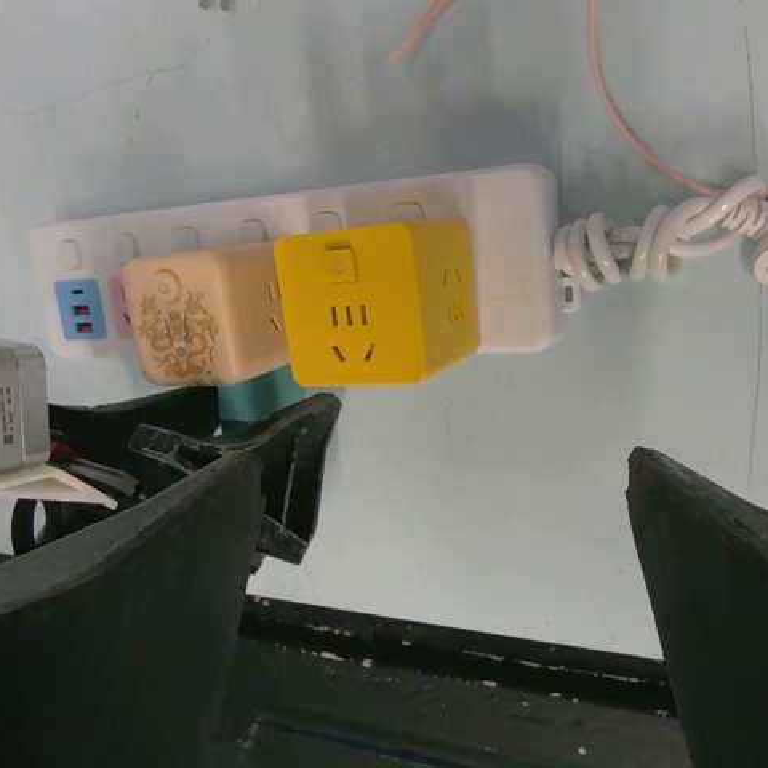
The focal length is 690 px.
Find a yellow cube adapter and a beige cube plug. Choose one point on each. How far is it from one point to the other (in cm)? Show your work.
Yellow cube adapter: pixel (376, 280), depth ≈ 25.1 cm
Beige cube plug: pixel (202, 295), depth ≈ 28.1 cm
Difference across the image ≈ 7.4 cm
Depth difference = 28.1 − 25.1 = 3.0 cm
Distance = √(difference across the image² + depth difference²) = √(7.4² + 3.0²) = 8.0 cm
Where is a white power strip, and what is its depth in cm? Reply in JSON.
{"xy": [503, 199], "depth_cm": 28.6}
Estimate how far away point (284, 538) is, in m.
0.303
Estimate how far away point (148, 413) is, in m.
0.338
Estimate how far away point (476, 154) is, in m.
0.317
